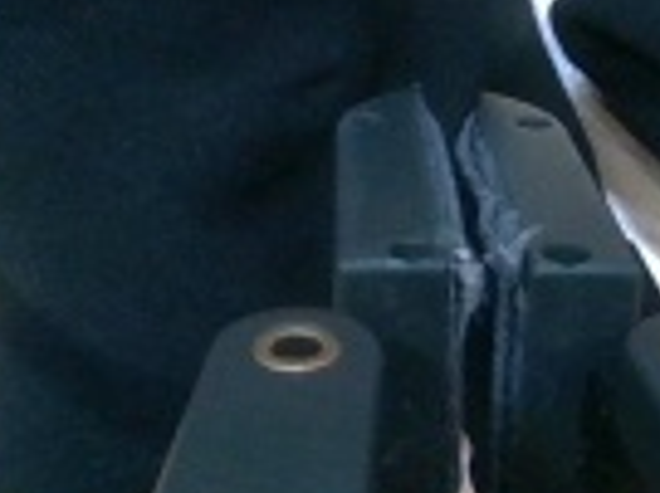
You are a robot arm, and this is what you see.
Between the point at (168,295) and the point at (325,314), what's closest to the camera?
The point at (325,314).
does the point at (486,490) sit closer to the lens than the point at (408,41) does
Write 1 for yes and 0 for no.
1
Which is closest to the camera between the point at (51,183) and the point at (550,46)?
The point at (51,183).
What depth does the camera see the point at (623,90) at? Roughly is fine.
13cm.
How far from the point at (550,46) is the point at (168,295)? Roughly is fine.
6cm.
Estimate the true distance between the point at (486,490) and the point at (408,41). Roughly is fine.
5cm.
